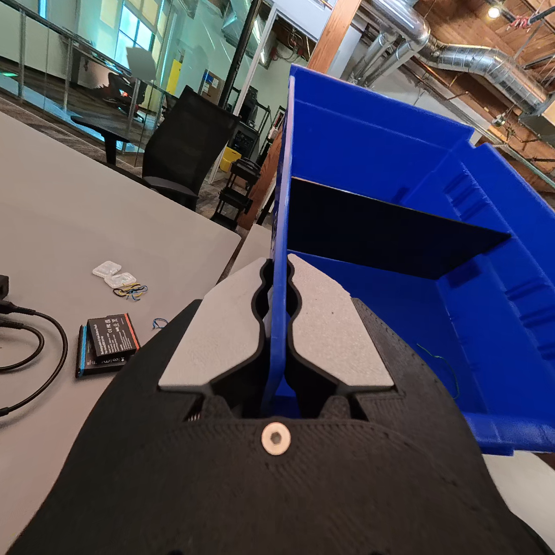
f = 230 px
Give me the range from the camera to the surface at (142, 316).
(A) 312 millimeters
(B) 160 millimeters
(A)
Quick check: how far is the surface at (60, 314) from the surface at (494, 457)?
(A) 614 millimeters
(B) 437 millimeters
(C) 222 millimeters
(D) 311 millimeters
(A)
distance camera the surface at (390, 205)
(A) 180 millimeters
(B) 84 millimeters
(A)
